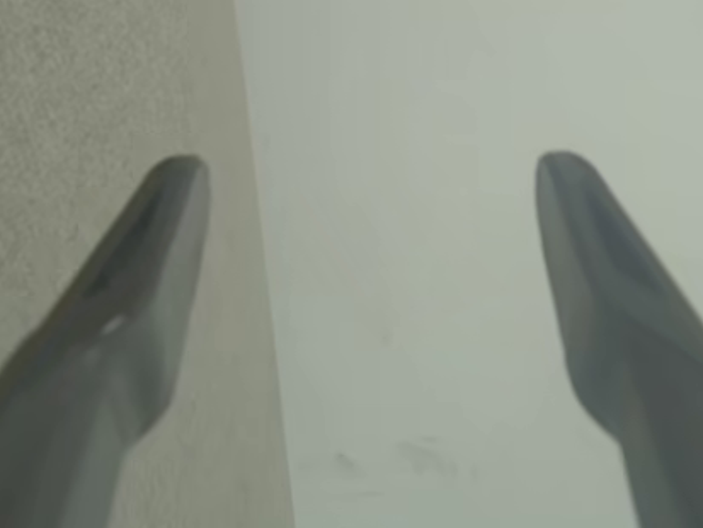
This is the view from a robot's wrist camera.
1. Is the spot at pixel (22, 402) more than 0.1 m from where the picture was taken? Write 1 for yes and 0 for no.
0
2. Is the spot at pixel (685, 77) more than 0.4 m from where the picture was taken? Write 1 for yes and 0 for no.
1
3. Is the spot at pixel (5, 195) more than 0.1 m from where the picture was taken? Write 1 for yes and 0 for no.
1
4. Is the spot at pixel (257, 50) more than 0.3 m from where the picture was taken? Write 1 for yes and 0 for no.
1
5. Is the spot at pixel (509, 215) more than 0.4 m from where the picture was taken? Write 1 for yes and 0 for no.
1
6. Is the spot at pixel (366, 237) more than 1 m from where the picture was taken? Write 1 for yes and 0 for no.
0
